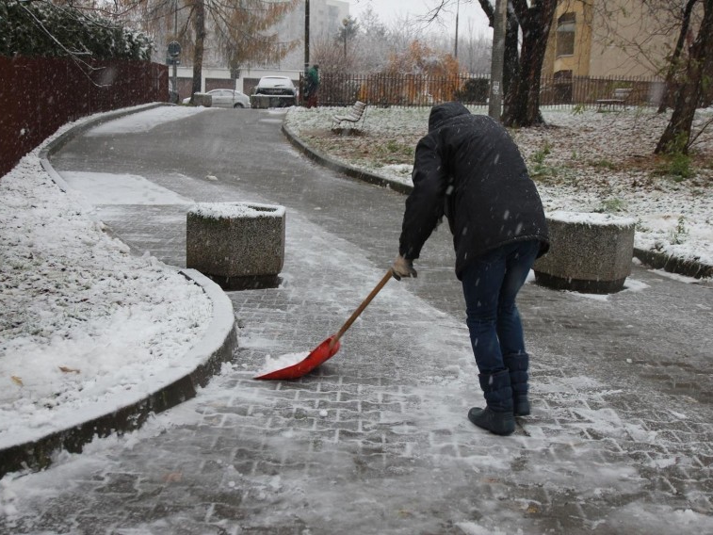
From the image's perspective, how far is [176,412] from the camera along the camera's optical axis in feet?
14.2

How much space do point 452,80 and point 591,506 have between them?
98.9 ft

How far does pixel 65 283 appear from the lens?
629 centimetres

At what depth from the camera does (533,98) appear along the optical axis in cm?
2137

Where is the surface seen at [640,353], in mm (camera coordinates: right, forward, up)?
(2063, 5730, -627)

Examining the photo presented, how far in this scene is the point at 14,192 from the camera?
33.5 feet

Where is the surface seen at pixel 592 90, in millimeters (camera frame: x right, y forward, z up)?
(9017, 30056, 6735)

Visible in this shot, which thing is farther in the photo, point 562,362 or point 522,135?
point 522,135

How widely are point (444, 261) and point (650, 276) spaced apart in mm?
2249

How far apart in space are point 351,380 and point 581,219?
360 cm

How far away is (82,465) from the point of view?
3.69 m

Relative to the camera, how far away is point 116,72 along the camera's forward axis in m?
23.9

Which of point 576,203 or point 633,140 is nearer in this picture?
point 576,203

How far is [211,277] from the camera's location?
696cm

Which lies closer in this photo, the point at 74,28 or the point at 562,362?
the point at 562,362

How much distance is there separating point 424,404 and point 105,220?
6.13 meters

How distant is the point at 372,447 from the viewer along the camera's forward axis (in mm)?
4007

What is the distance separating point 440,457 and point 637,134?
17579 mm

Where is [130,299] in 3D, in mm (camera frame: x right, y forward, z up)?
(-1710, 5990, -239)

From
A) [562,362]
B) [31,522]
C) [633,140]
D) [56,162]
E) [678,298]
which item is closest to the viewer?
[31,522]

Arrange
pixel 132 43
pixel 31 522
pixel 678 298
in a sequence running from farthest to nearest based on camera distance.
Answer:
pixel 132 43 > pixel 678 298 > pixel 31 522

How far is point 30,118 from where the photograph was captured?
14.2 metres

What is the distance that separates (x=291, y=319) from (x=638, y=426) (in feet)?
9.22
